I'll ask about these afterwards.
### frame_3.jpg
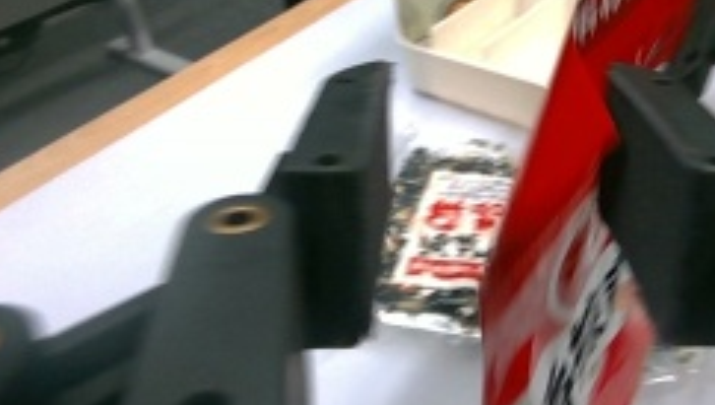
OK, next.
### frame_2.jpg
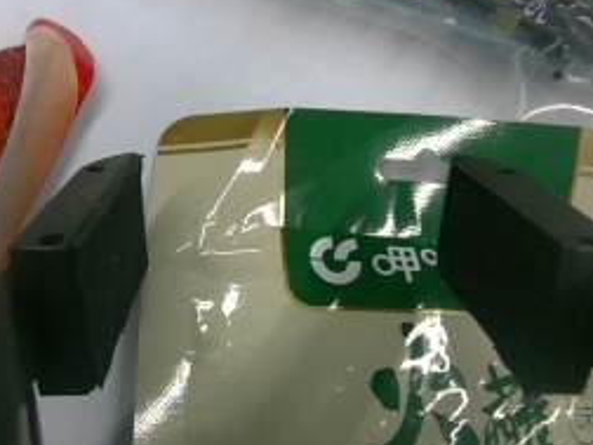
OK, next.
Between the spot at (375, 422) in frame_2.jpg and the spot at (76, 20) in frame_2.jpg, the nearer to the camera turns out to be the spot at (375, 422) in frame_2.jpg.
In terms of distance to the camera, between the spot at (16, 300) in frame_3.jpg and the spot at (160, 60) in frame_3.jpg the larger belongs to the spot at (160, 60) in frame_3.jpg.
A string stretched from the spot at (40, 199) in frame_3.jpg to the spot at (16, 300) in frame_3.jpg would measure 9.4 centimetres.
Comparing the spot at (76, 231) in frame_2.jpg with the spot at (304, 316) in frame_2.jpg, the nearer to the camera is the spot at (76, 231) in frame_2.jpg.
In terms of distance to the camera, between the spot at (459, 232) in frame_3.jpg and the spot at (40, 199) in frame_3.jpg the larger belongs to the spot at (40, 199) in frame_3.jpg.
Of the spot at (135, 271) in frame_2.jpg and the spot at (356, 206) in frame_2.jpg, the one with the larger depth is the spot at (356, 206) in frame_2.jpg.
